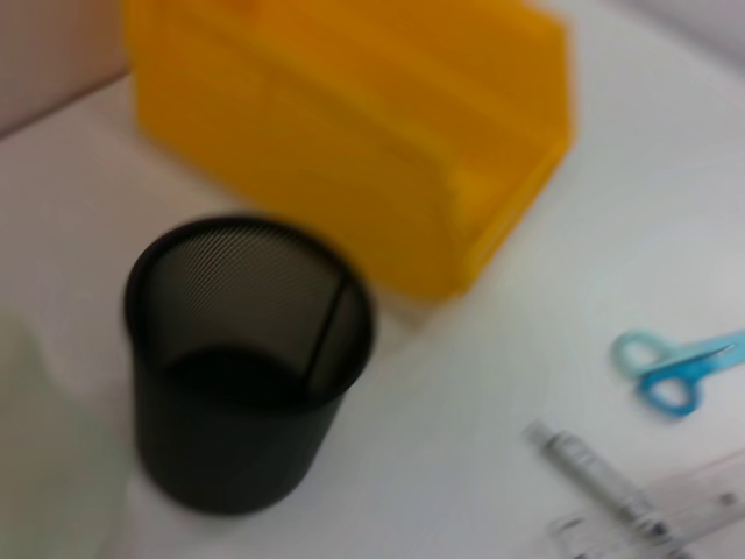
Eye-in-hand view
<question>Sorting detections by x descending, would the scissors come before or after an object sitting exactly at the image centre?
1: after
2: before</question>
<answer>2</answer>
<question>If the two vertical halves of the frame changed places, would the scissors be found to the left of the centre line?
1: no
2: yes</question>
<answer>2</answer>
